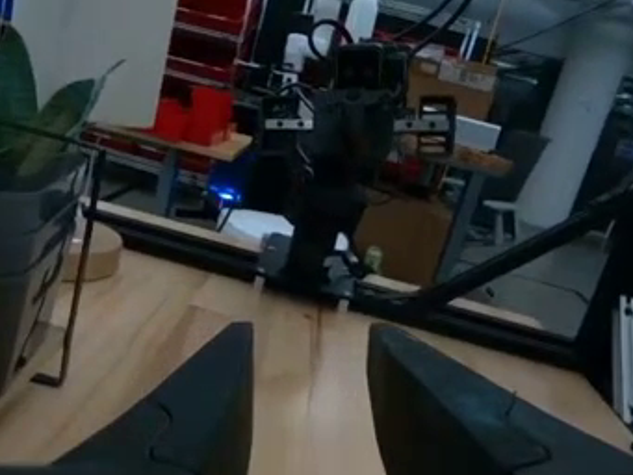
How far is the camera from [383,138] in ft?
1.803

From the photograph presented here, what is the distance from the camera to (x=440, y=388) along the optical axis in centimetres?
7.9

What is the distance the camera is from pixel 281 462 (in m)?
0.422

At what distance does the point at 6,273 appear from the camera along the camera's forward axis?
0.293 meters

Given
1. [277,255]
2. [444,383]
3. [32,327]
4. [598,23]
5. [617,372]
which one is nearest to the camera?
[444,383]

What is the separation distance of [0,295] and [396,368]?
26.9 cm

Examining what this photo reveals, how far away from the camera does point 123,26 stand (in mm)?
574

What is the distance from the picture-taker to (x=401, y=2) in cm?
478.4

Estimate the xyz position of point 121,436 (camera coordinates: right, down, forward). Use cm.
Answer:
(-2.1, 2.1, 6.2)

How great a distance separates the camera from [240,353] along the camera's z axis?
0.089 metres

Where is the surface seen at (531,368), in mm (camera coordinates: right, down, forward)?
(258, 159, 747)

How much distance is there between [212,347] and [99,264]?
1.948 ft

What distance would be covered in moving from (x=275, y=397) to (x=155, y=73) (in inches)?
14.04

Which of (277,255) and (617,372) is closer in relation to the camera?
(617,372)

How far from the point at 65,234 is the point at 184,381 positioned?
1.076ft

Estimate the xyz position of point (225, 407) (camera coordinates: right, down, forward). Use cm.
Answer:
(-1.1, 2.0, 7.1)

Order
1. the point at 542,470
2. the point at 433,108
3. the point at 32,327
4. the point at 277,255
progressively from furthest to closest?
1. the point at 277,255
2. the point at 433,108
3. the point at 32,327
4. the point at 542,470

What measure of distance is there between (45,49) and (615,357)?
2.234ft

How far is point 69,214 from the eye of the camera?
0.368 metres

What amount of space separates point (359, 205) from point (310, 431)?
323 millimetres

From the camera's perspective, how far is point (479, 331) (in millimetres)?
773

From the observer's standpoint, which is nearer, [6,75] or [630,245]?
[6,75]
